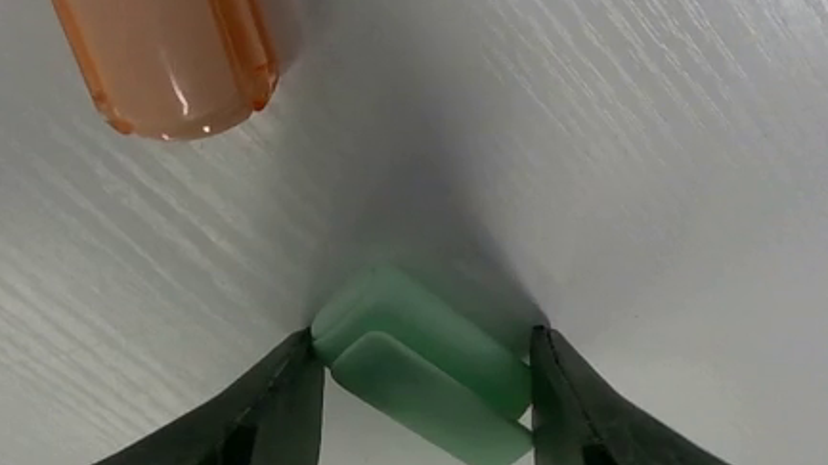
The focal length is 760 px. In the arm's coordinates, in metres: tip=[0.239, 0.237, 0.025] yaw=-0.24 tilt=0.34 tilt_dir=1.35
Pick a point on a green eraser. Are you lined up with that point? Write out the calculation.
Green eraser: pixel (381, 370)
Spot straight below the gripper: (428, 344)
Offset right in the picture: about -0.008 m
Offset up in the picture: about 0.004 m
Picture right, in the arm's axes = (cos(yaw), sin(yaw)) = (cos(-0.24), sin(-0.24)) = (0.971, -0.238)
Picture up, in the arm's axes = (-sin(yaw), cos(yaw)) = (0.238, 0.971)
Move = offset right * picture right + offset up * picture up = -0.008 * (0.971, -0.238) + 0.004 * (0.238, 0.971) = (-0.007, 0.006) m
Target = tip + move = (0.239, 0.237) + (-0.007, 0.006) = (0.232, 0.243) m
Distance to move = sqrt((-0.007)^2 + 0.006^2) = 0.009 m
Lined up (within 0.02 m)? 0.009 < 0.02, so yes
